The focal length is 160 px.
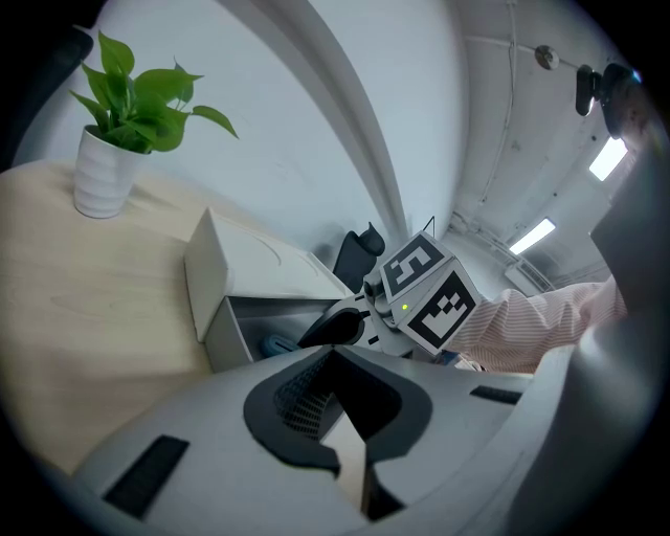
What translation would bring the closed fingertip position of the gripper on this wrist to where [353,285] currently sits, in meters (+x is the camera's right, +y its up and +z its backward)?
(0.154, -0.114, -1.130)

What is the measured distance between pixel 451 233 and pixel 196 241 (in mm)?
4633

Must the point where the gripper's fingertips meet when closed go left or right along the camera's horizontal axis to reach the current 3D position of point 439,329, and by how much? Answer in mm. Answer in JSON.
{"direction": "right", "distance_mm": 81}

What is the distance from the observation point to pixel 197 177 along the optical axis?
1.441 feet

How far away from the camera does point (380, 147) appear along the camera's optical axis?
2.516 feet

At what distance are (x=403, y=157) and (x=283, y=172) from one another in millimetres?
787

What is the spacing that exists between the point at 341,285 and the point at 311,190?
695mm

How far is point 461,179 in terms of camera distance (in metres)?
2.03

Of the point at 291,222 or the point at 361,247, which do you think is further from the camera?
the point at 361,247

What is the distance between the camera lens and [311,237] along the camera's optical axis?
1.06m

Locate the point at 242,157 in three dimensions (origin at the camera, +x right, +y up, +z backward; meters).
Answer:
(-0.363, 0.429, -0.511)

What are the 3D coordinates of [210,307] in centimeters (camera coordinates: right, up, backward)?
(-10.0, -3.5, -10.8)

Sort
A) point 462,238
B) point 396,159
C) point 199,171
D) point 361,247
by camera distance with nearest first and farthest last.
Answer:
point 199,171 < point 396,159 < point 361,247 < point 462,238

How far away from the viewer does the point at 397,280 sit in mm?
145

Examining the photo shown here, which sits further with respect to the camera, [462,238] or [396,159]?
[462,238]

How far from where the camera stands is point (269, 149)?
0.56 meters

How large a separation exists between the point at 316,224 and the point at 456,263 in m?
0.98

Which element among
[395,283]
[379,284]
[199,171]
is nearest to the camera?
[395,283]

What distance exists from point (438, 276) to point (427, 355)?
0.07 m

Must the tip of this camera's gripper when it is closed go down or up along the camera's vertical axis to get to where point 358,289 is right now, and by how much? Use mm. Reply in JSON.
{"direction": "down", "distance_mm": 160}

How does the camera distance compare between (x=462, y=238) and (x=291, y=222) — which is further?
(x=462, y=238)

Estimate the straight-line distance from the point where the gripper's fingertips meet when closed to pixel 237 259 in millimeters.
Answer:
127

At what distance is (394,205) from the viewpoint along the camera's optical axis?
1.37 metres

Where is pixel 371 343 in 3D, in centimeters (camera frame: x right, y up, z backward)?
(3.9, -8.2, -14.9)

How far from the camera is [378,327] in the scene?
0.16 metres

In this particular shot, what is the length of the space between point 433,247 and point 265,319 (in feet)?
0.70

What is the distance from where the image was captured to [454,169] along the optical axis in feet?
5.25
